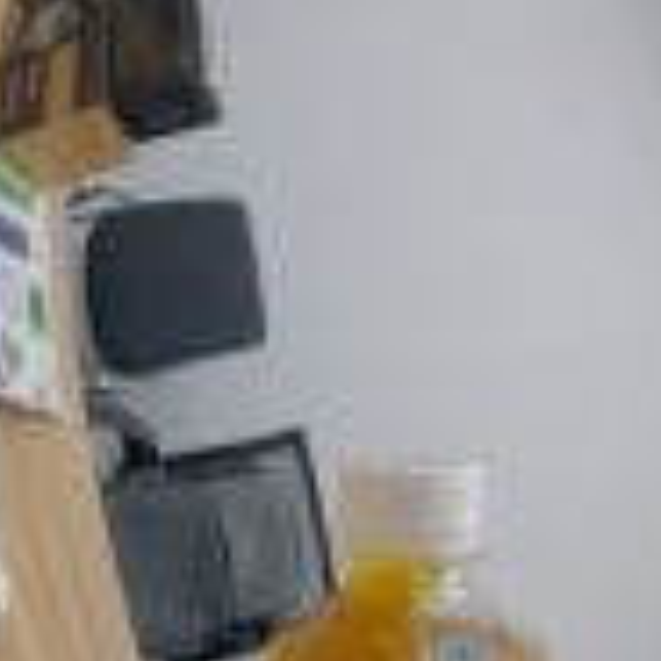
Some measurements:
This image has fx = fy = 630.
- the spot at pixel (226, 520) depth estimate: 3 feet
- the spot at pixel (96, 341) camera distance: 4 feet
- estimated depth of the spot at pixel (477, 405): 5 feet
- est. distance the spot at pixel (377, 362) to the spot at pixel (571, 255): 2 feet
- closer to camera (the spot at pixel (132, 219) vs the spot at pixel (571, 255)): The spot at pixel (132, 219)
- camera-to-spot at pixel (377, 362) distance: 5 feet
